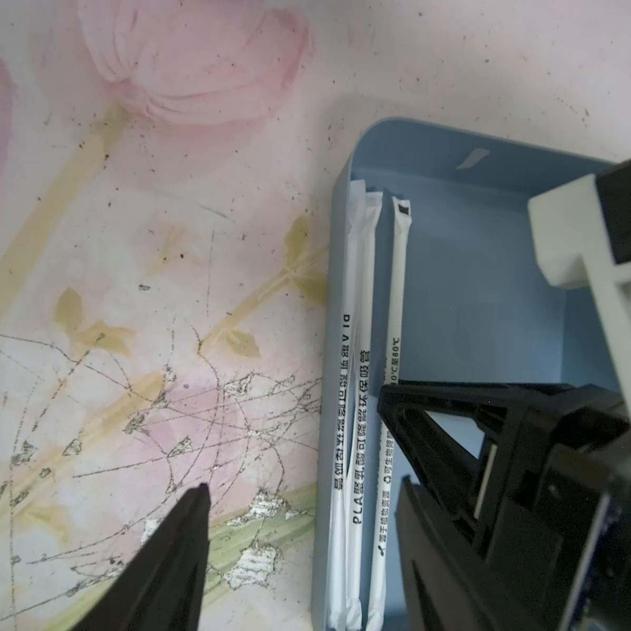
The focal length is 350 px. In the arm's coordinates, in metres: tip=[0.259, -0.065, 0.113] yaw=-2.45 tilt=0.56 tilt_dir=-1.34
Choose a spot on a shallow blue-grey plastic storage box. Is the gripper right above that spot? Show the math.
Shallow blue-grey plastic storage box: pixel (492, 325)
Where the gripper would land: (258, 416)
Error right in the image ≈ 0.144 m
Error up in the image ≈ 0.043 m
Image right, in the arm's axes = (cos(yaw), sin(yaw)) = (cos(-2.45), sin(-2.45)) = (-0.770, -0.638)
Image up, in the arm's axes = (-sin(yaw), cos(yaw)) = (0.638, -0.770)
Move = error right × image right + error up × image up = 0.144 × (-0.770, -0.638) + 0.043 × (0.638, -0.770) = (-0.083, -0.125) m
Goal = tip + move = (0.259, -0.065) + (-0.083, -0.125) = (0.176, -0.190) m
Length of the move = √((-0.083)² + (-0.125)²) = 0.150 m
Lined up (within 0.02 m)? 0.150 ≥ 0.02, so no
